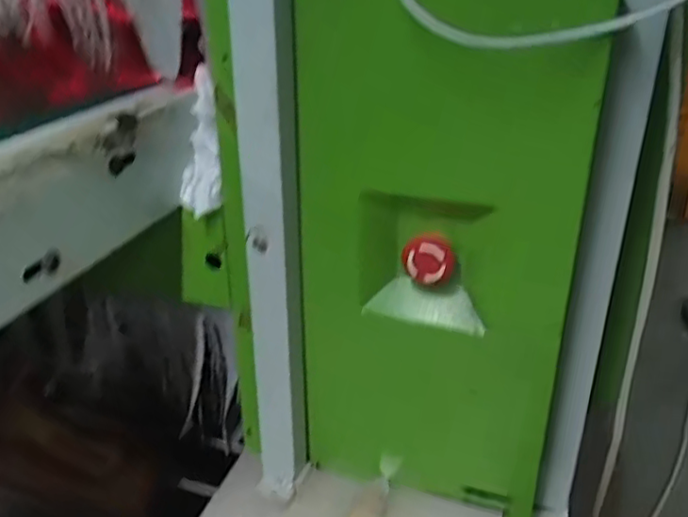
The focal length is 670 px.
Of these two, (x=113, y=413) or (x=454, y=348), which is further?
(x=113, y=413)

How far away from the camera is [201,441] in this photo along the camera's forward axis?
2.166 feet

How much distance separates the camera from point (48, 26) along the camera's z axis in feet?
1.69

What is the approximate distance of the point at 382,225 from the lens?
499mm

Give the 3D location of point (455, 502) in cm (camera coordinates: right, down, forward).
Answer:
(9.3, 20.3, 55.5)

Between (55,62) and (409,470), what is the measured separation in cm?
44.3

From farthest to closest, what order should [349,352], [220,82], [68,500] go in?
[68,500], [349,352], [220,82]

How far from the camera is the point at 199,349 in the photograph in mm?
618

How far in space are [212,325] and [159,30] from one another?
25.8cm

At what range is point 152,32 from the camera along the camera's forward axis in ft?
1.70

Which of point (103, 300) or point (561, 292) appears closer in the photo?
point (561, 292)

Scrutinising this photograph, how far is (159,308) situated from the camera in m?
0.61

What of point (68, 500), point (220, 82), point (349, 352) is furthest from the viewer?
point (68, 500)

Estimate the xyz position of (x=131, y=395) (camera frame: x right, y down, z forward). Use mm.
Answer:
(-209, 135, 655)

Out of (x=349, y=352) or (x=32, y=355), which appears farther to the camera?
(x=32, y=355)

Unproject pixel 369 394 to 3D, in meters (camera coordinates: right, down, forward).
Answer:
(0.022, 0.113, 0.554)

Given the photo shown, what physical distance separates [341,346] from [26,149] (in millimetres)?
275

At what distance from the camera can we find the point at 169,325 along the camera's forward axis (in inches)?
24.13

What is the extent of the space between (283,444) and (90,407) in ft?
0.73

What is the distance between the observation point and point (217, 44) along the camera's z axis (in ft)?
1.53

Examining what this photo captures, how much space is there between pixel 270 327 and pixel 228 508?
0.16 meters

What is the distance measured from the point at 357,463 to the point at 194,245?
236mm

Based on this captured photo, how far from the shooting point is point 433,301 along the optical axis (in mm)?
504
